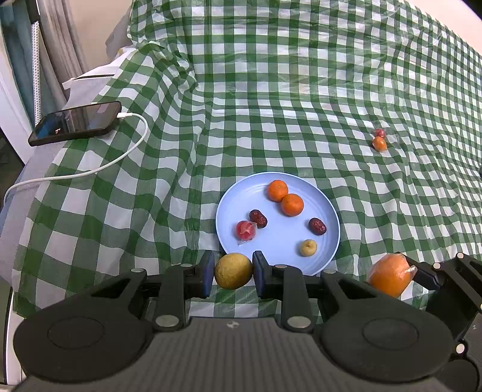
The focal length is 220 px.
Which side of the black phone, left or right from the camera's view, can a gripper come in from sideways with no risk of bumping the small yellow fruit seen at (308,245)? left
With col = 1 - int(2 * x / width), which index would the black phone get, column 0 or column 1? column 1
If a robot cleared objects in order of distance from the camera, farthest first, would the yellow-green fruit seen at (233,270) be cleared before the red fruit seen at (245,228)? no
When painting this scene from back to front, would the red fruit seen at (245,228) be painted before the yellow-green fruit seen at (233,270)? yes
